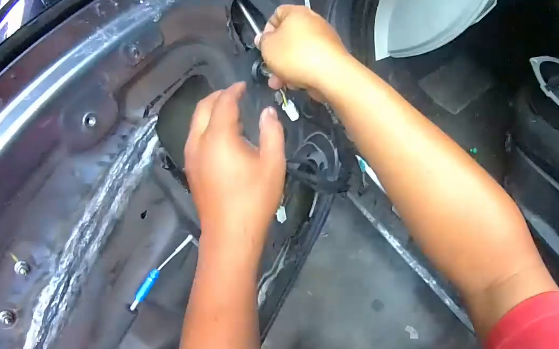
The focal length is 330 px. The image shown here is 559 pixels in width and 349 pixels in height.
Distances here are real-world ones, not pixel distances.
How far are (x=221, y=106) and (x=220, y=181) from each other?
0.070m

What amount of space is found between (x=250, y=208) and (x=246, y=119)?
0.519 feet

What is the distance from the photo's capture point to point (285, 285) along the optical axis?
649 millimetres

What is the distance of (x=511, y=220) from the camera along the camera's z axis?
233 millimetres

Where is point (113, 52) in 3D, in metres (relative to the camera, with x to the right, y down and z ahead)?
(-0.130, -0.091, 0.216)

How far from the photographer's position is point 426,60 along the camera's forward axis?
1.034 meters

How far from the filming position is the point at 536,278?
207mm

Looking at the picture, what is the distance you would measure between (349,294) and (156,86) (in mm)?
979

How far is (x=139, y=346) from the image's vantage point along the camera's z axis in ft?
1.057

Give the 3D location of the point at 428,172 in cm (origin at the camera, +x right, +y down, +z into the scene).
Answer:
(12.6, -0.1, 25.9)

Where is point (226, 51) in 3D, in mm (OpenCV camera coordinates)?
(-61, -136, 344)

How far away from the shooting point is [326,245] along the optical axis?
114.2 cm

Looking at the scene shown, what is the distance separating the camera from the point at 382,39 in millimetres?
637

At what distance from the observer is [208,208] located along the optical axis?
11.05 inches

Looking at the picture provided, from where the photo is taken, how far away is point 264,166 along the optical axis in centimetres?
28.1
